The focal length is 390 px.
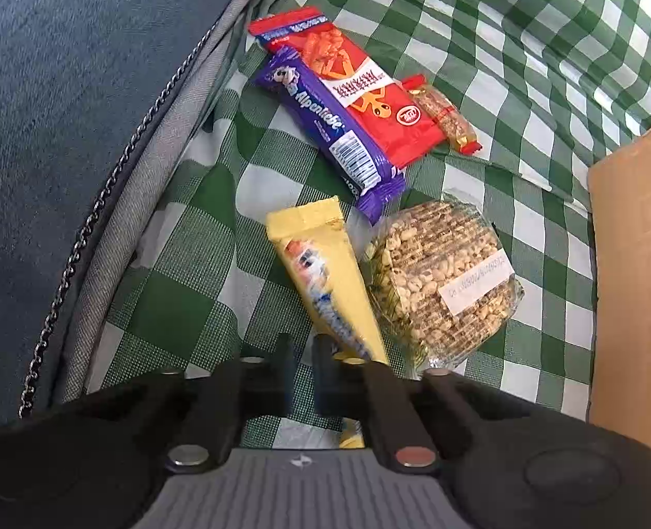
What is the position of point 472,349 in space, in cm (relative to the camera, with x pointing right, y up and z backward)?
(7.3, -4.3, -18.0)

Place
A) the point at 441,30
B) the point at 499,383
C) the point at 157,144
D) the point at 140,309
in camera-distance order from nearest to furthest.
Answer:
the point at 140,309
the point at 157,144
the point at 499,383
the point at 441,30

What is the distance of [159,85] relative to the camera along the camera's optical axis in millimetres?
155

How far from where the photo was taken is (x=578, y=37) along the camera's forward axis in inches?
12.48

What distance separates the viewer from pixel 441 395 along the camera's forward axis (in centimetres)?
8.5

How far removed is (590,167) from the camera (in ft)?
0.997

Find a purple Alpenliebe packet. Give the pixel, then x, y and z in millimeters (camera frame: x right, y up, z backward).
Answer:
(329, 132), at (3, 71, -201)

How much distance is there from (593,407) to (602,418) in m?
0.013

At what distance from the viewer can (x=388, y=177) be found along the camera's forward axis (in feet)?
0.675

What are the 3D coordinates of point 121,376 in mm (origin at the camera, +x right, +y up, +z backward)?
(-77, -44, -128)

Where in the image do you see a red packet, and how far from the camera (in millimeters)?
[355,85], 234 millimeters

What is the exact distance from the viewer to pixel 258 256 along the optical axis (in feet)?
0.619

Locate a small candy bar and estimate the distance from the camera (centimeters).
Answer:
(443, 116), 24.5 centimeters

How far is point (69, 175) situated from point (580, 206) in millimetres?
354

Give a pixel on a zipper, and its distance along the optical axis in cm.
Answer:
(80,243), 13.2 cm

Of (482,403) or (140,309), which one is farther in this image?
(140,309)

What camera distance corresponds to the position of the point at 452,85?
10.50 inches

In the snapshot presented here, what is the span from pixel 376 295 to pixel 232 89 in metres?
0.140

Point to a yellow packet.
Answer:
(319, 256)

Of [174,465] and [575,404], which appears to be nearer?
[174,465]

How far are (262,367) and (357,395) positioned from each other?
0.091 feet

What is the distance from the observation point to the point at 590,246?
0.273 m
